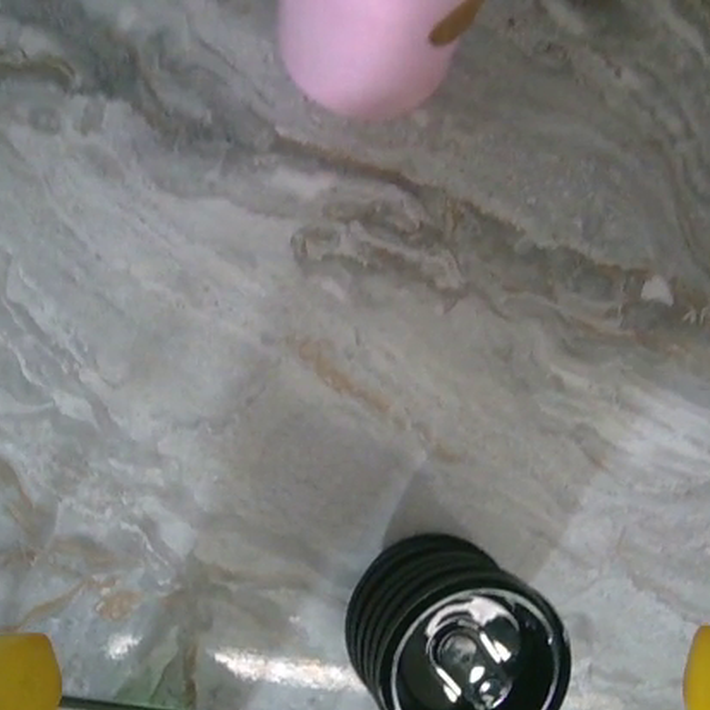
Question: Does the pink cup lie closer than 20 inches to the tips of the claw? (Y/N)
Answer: Y.

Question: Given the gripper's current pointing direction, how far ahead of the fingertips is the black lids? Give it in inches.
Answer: 6.6

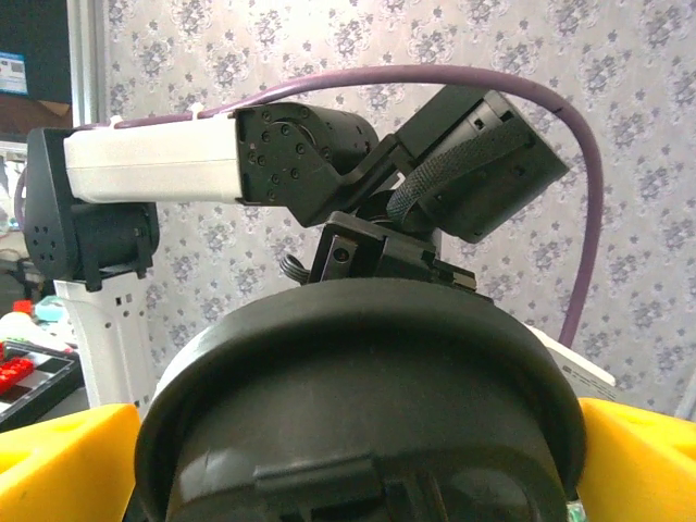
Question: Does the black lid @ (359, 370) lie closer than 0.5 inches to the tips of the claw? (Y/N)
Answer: N.

